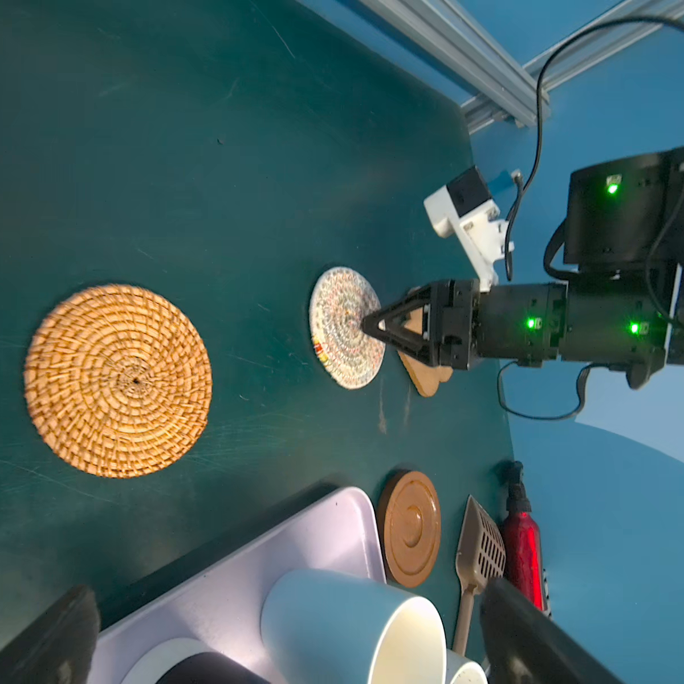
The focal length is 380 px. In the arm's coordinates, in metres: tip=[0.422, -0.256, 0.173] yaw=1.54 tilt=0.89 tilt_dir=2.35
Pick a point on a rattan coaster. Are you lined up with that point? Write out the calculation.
Rattan coaster: at (118, 366)
Spot straight below the gripper: (98, 507)
Error right in the image ≈ 0.006 m
Error up in the image ≈ 0.073 m
Image right, in the arm's axes = (cos(yaw), sin(yaw)) = (cos(1.54), sin(1.54)) = (0.031, 1.000)
Image up, in the arm's axes = (-sin(yaw), cos(yaw)) = (-1.000, 0.031)
Move = error right * image right + error up * image up = 0.006 * (0.031, 1.000) + 0.073 * (-1.000, 0.031) = (-0.073, 0.008) m
New position = tip + move = (0.422, -0.256) + (-0.073, 0.008) = (0.349, -0.248) m
Length of the move = sqrt((-0.073)^2 + 0.008^2) = 0.073 m
Lined up (within 0.02 m)? 0.073 >= 0.02, so no
